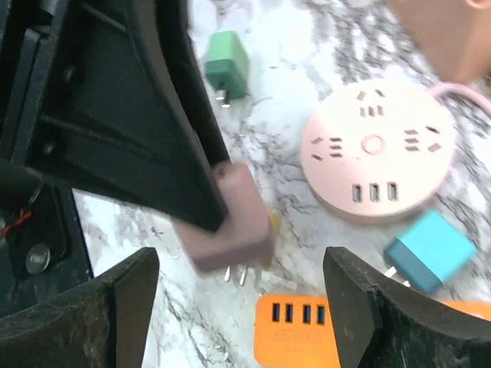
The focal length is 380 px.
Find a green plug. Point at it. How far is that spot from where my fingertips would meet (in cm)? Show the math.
Where the fingertips would meet: at (241, 254), depth ~ 14.9 cm
Green plug: at (227, 61), depth ~ 32.0 cm
Ahead = object depth - fingertip depth = 32.0 - 14.9 = 17.1 cm
Right of the fingertips ~ -2.0 cm
Down from the fingertips ~ -14.3 cm
Total distance = sqrt(ahead**2 + right**2 + down**2) = sqrt(17.1**2 + (-2.0)**2 + (-14.3)**2) = 22.4 cm
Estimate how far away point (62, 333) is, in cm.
7.4
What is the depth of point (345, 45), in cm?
33.5
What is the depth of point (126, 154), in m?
0.145
